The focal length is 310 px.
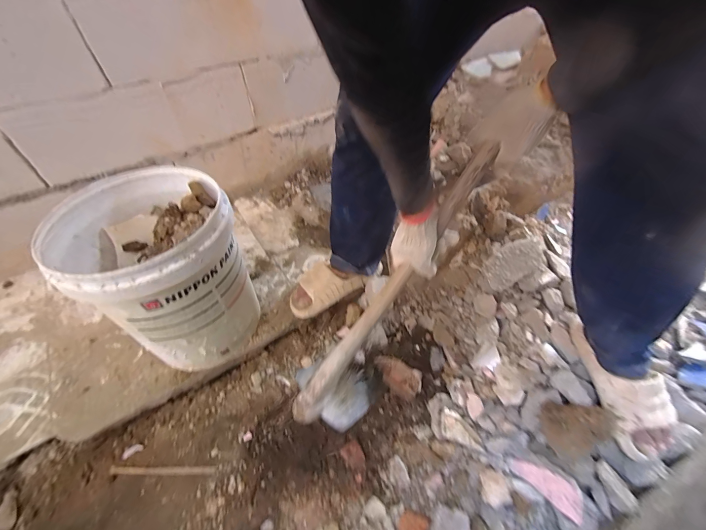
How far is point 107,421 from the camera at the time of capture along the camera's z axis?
0.66 m

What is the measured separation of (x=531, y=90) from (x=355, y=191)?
33.3 cm

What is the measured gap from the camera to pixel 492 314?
78.2cm

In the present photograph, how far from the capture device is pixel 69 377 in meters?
0.73

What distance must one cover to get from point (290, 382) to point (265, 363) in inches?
3.24

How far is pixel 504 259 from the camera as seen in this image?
80.1cm

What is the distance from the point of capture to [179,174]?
648mm

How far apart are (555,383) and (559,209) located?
2.028 ft

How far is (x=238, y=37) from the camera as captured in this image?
84.0cm

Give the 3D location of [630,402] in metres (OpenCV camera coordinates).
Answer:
(0.540, 0.266, 0.600)

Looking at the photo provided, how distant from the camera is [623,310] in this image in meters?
0.58

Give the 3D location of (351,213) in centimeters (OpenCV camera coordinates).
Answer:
(-0.3, -11.5, 68.8)

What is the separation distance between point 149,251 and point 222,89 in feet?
1.79

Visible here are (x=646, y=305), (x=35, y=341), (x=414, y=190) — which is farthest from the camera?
(x=35, y=341)

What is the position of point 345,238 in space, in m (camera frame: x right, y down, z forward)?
(-0.018, -0.066, 0.770)

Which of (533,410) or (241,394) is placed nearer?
(533,410)

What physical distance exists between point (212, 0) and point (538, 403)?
1216 millimetres

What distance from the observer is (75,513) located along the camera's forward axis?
648 millimetres

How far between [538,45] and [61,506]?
189.6cm

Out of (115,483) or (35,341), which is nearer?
(115,483)

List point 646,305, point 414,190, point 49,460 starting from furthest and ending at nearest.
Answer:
point 49,460, point 646,305, point 414,190

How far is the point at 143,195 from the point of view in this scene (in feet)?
2.16

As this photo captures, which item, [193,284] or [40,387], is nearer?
[193,284]
